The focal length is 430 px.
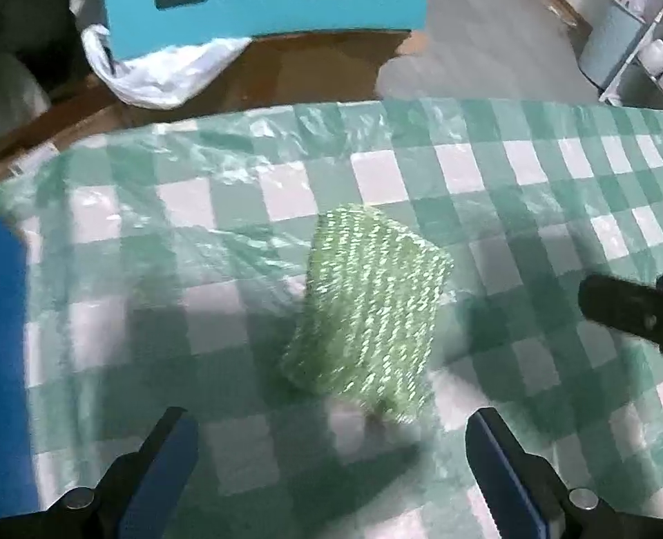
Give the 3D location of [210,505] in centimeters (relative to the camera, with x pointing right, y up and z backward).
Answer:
(-5.5, -10.6, -16.4)

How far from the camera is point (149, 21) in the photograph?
330 millimetres

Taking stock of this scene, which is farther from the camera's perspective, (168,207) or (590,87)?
(590,87)

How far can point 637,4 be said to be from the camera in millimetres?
781

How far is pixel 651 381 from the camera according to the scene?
0.237 metres

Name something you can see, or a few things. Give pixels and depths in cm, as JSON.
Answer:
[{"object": "green-and-white checked plastic cloth", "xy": [572, 193], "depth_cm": 28.9}]

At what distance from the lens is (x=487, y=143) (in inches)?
11.11

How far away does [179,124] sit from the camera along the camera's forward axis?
23.8 centimetres

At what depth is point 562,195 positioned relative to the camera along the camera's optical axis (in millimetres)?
286

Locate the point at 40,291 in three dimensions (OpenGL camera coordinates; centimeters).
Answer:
(-15.7, -0.9, -18.9)

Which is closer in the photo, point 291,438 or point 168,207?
point 291,438

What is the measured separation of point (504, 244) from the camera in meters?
0.261

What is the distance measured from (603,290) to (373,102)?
0.191m

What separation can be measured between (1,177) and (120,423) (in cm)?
58.4

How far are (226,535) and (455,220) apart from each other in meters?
0.221

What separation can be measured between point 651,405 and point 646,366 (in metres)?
0.029

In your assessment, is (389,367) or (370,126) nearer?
(389,367)

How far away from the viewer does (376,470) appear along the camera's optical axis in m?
0.192
